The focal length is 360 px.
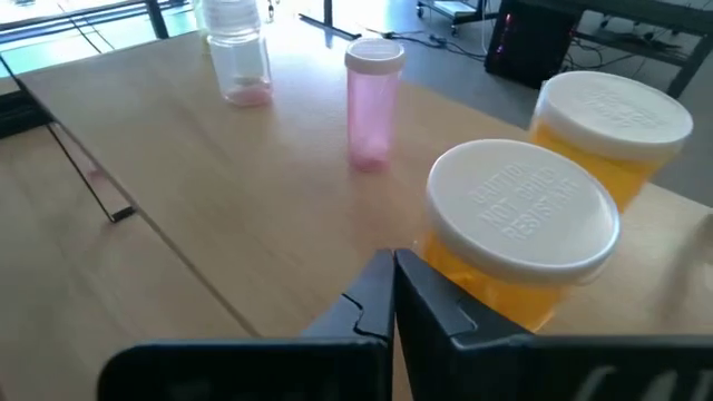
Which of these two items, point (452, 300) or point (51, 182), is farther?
point (51, 182)

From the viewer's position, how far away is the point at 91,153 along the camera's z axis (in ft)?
0.65

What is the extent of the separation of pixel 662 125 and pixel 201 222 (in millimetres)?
178

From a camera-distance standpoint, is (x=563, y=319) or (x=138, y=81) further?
(x=138, y=81)

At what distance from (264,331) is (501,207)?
0.09m

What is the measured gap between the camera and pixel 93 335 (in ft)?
0.89

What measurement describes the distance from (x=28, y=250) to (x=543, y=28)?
2661mm

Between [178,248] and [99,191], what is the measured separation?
1.024 feet

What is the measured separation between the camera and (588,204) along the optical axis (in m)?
0.09

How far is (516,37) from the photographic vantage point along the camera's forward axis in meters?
2.38

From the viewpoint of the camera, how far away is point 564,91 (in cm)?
12.4

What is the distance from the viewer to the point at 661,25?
2.11m

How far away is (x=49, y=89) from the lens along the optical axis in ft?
0.80

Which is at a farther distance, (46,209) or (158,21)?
(158,21)

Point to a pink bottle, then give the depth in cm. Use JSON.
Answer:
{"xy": [371, 103], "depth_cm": 16.5}

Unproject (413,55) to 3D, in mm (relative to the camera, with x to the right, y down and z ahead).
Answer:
(382, -1127, 2766)

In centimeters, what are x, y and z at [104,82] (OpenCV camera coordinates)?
(-18.5, -8.4, 25.3)

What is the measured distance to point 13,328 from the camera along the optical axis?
10.75 inches
